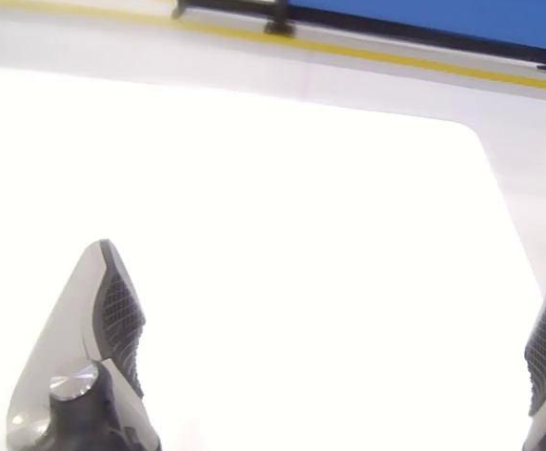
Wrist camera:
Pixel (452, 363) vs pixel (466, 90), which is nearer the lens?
pixel (452, 363)
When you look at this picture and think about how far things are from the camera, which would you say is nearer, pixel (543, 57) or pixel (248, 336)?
pixel (248, 336)
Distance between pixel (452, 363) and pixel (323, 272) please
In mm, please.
about 118mm
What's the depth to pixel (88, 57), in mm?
about 1852mm
